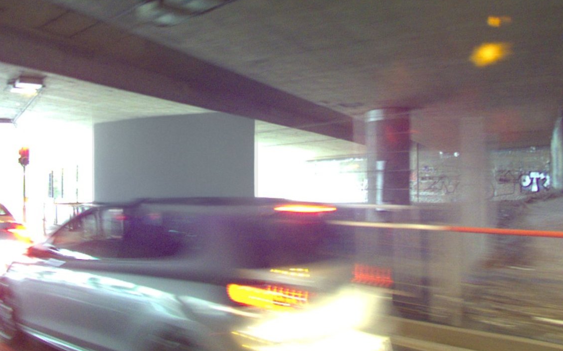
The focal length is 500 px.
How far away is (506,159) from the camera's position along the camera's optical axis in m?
43.9

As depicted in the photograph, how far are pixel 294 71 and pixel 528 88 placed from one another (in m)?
8.46

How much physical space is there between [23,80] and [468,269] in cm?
1156

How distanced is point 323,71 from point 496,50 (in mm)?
3856

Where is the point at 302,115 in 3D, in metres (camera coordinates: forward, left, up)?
(28.70, -1.06, 3.28)

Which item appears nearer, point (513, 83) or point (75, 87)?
point (75, 87)

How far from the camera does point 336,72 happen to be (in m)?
13.4

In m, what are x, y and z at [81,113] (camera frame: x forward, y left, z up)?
(19.66, 8.33, 2.52)

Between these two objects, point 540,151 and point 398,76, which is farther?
point 540,151

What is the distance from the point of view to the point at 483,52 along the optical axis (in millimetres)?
12315

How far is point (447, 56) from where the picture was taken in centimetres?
1253

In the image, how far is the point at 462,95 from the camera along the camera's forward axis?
18.0 meters

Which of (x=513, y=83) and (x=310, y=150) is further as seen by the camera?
(x=310, y=150)

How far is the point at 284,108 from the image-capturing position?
86.9ft

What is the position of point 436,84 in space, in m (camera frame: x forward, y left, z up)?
(15.76, -4.49, 2.64)

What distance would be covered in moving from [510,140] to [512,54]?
26.5 meters

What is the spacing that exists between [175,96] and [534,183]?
34040mm

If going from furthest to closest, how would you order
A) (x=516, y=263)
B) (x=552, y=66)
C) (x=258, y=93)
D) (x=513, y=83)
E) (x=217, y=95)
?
(x=258, y=93) → (x=217, y=95) → (x=513, y=83) → (x=552, y=66) → (x=516, y=263)

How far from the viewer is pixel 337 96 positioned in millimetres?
16889

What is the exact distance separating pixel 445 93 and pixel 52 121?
1603 cm

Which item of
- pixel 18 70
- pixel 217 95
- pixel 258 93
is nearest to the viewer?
pixel 18 70

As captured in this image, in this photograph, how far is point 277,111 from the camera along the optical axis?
25.7 meters

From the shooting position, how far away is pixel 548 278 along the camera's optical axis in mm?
6220
